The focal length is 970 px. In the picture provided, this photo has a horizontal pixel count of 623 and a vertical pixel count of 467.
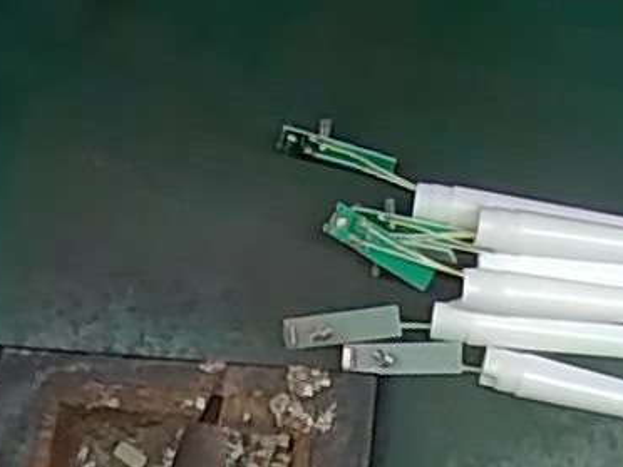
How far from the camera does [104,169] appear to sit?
0.286 m

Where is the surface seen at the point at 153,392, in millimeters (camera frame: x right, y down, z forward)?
(-40, 41, 257)

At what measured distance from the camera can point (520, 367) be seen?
249 millimetres

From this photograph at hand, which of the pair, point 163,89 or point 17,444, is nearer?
point 17,444

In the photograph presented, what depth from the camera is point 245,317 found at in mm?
276

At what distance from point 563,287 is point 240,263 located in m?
0.091

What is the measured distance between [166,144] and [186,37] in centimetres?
3.4

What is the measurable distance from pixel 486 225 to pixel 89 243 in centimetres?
11.1

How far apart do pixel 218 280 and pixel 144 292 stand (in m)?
0.020

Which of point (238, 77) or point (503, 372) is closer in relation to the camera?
point (503, 372)

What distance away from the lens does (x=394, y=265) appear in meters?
0.259

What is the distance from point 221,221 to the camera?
0.282 metres

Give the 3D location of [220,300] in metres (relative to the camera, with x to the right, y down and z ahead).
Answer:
(-0.025, 0.019, 0.277)

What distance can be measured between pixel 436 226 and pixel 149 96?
91mm

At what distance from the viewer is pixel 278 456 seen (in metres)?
0.257

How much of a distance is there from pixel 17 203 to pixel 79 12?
0.191 feet

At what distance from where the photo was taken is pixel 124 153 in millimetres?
286

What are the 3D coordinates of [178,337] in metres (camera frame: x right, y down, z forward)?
(-0.036, 0.029, 0.274)

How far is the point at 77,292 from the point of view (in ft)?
0.918

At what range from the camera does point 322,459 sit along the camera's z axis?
0.825 feet
